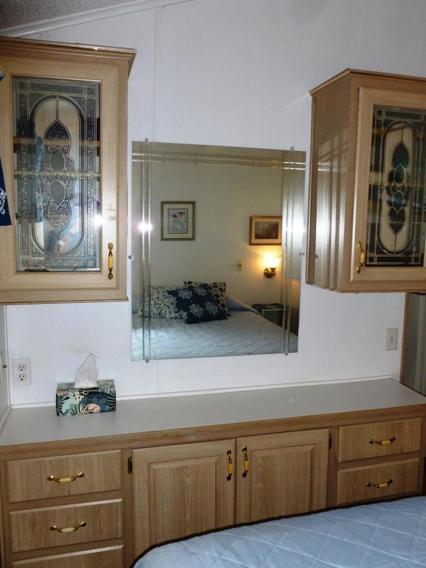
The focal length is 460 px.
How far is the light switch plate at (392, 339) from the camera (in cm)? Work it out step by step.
Edges: (392, 327), (392, 350)
Actual size ≈ 11.5 cm
Apparent size = 350 - 327 = 23 px
Distance from the camera = focal length × actual size / apparent size = 460 × 11.5 / 23 = 230.0 cm
